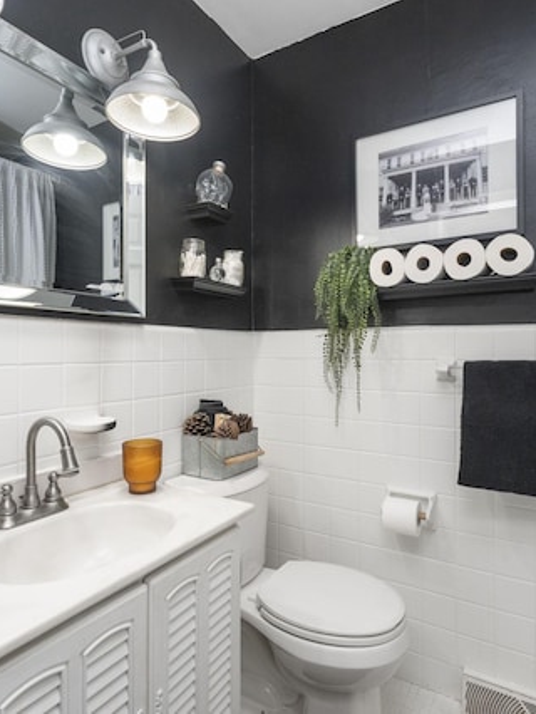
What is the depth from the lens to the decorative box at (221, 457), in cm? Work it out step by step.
Opposite edges: (181, 459), (259, 452)
Actual size across the line of sight ~ 27.2 cm
Size in pixels = sqrt((259 - 181)**2 + (459 - 452)**2) = 78 px
Focal length ~ 450 px
Distance = focal length * actual size / size in pixels = 450 * 27.2 / 78 = 156.9 cm
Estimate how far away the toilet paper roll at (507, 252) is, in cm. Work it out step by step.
Opposite edges: (485, 254), (535, 254)
Actual size across the line of sight ~ 15.8 cm
Size in pixels = 535 - 485 = 50 px
Distance = focal length * actual size / size in pixels = 450 * 15.8 / 50 = 142.2 cm
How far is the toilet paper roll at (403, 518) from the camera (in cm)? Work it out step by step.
Opposite edges: (401, 497), (401, 534)
Actual size across the line of sight ~ 13.0 cm
Size in pixels = 534 - 497 = 37 px
Distance = focal length * actual size / size in pixels = 450 * 13.0 / 37 = 158.1 cm
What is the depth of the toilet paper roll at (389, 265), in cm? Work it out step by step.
Opposite edges: (387, 247), (387, 287)
Actual size across the line of sight ~ 14.4 cm
Size in pixels = 287 - 247 = 40 px
Distance = focal length * actual size / size in pixels = 450 * 14.4 / 40 = 162.0 cm
